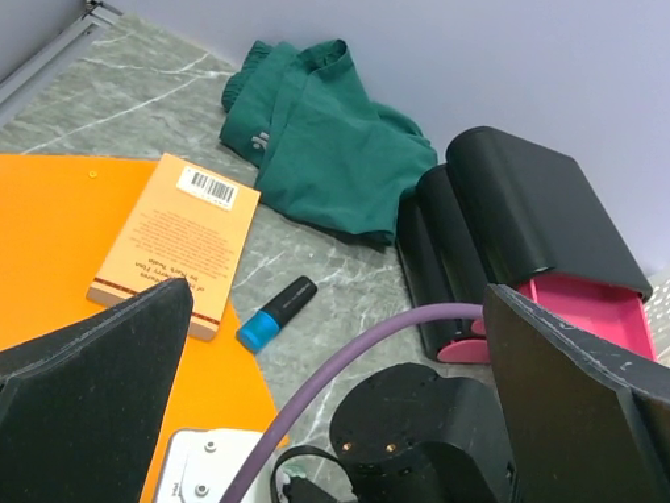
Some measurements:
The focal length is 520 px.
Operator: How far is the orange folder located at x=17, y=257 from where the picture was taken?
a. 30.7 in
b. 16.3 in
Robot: b.
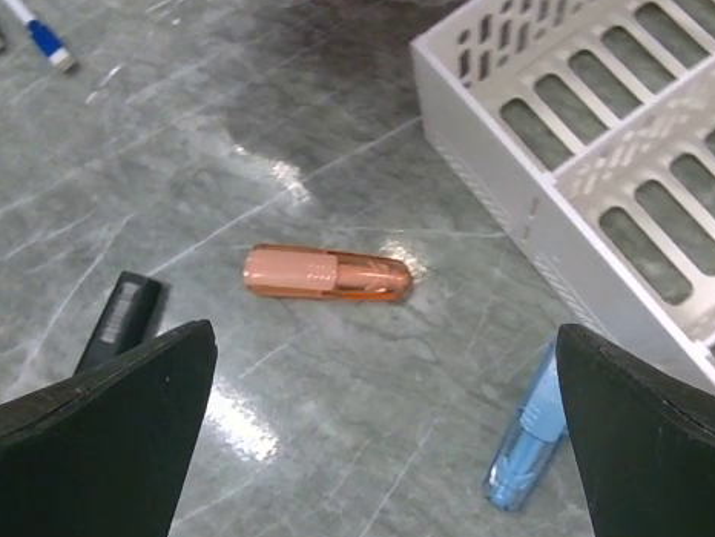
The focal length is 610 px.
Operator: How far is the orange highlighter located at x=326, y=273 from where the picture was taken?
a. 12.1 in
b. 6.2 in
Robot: a.
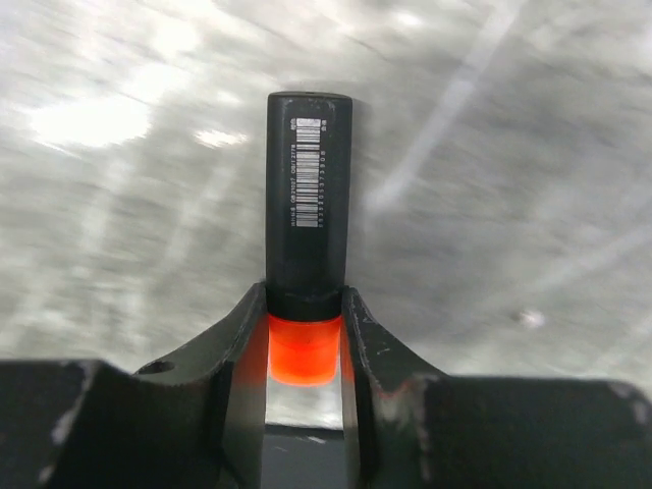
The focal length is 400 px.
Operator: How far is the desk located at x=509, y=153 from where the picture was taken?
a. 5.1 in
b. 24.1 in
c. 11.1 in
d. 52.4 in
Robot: a.
